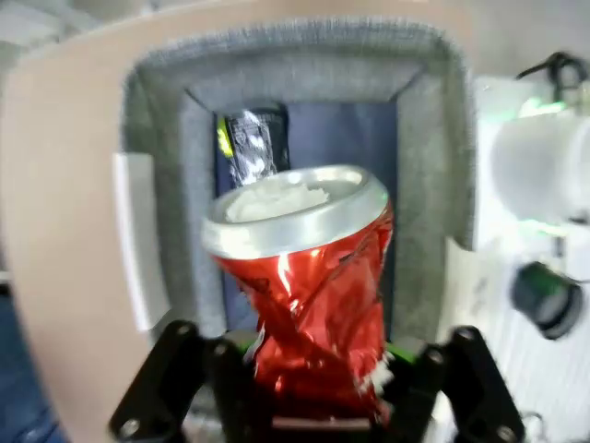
Input: Next: depth of the basket at (433, 176) minus depth of the point at (336, 364). Round it.
Output: 15 cm.
Input: I want to know how far the basket at (433, 176) is from the point at (95, 326). Round it.
Output: 41 cm.
Input: Report the point-to-point distance between the point at (410, 289) and the point at (428, 22). Round it.
Output: 24 cm.
